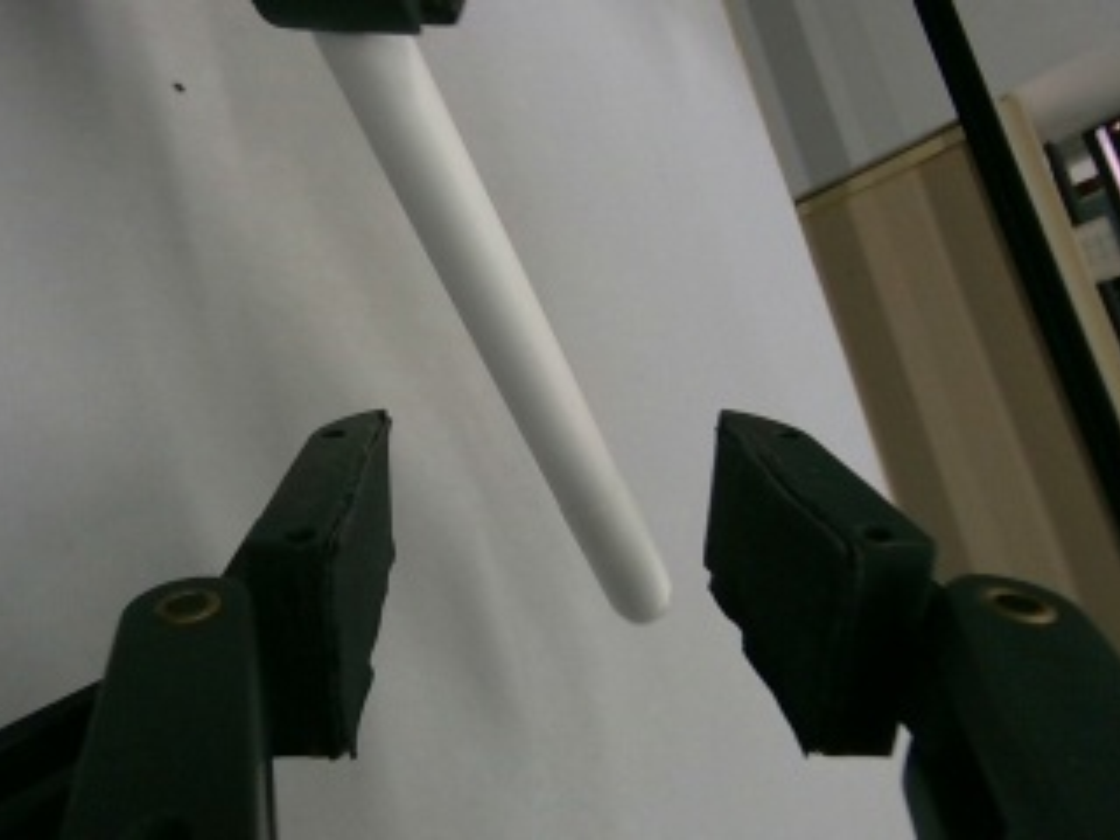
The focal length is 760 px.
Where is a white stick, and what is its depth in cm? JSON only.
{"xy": [379, 68], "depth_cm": 10.6}
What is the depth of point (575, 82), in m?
0.28
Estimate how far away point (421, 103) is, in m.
0.11
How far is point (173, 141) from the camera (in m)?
0.14
